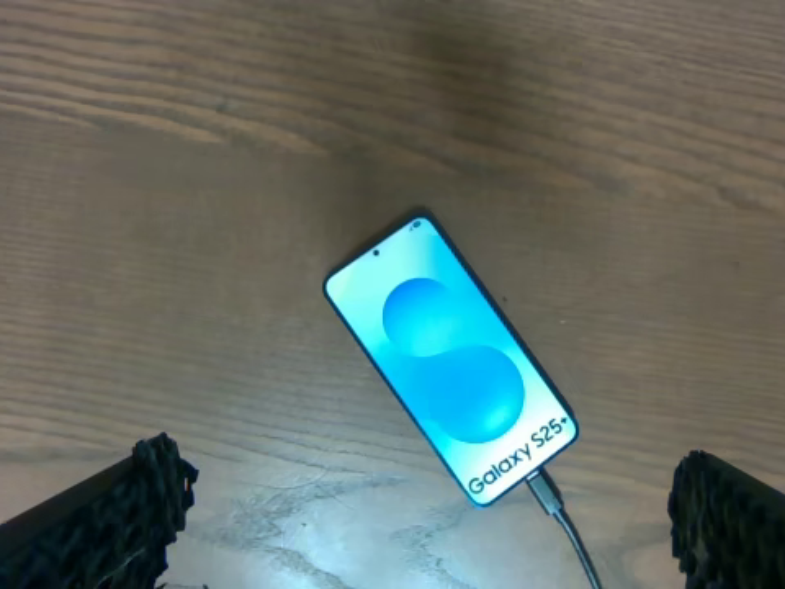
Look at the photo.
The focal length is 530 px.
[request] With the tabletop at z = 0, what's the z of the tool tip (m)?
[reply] About 0.211 m
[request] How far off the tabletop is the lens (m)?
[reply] About 0.308 m
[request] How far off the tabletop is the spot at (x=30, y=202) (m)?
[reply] About 0.000 m
